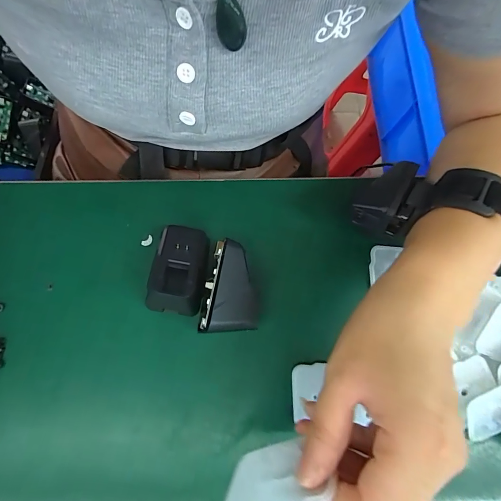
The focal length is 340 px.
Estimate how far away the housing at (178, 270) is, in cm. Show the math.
Edge pixels: (185, 226), (171, 312)
True size ≈ 6.9 cm
Apparent size = sqrt((185 - 171)^2 + (312 - 226)^2) = 87 px
Depth = focal length * true size / apparent size = 340 * 6.9 / 87 = 27.0 cm
